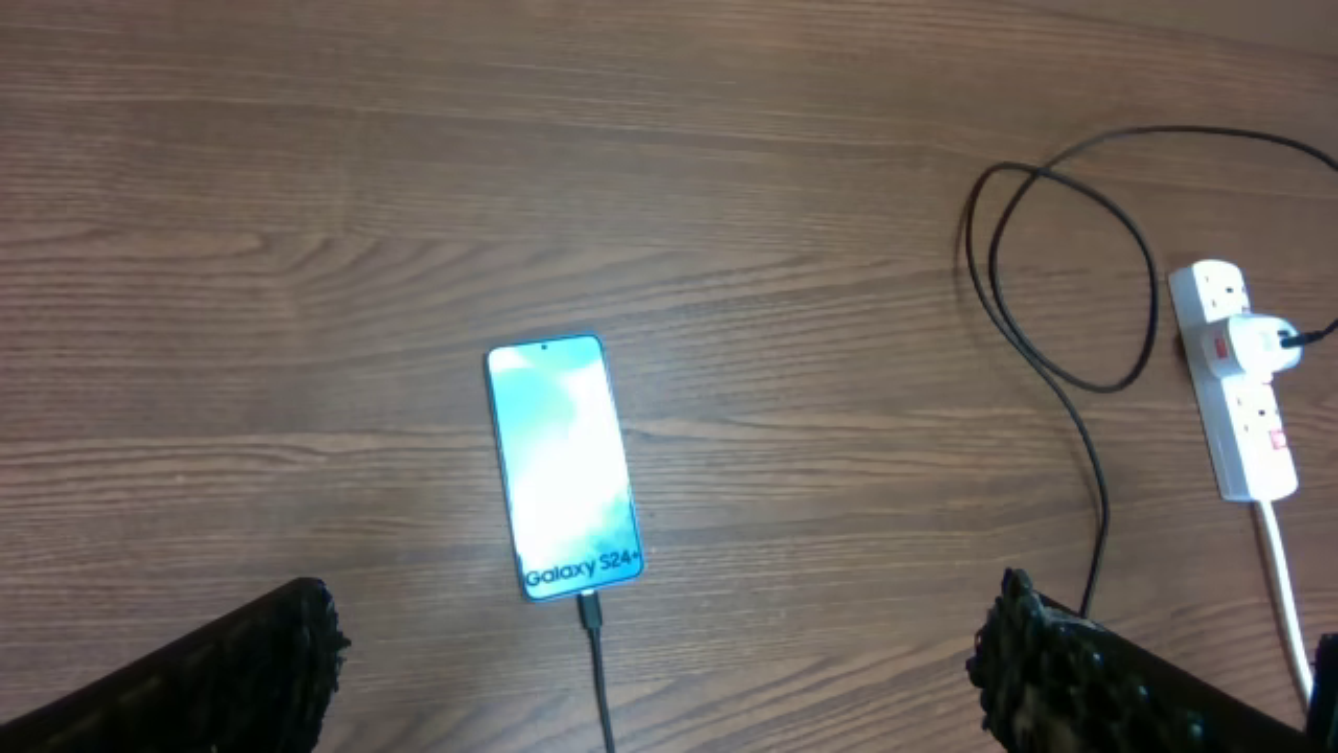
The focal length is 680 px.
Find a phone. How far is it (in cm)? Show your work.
Position in the image: (559, 465)
Edges: (540, 341), (585, 588)
Apparent span = sqrt((585 - 540)^2 + (588 - 341)^2) = 251 px
Real span ≈ 15.5 cm
Distance from the camera = focal length * real span / apparent span = 680 * 15.5 / 251 = 42.0 cm
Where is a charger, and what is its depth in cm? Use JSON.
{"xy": [601, 670], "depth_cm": 41.0}
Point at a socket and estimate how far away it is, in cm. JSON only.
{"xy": [1234, 408], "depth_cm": 56.1}
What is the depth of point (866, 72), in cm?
56.4
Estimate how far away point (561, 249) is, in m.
0.460
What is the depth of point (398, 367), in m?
0.416
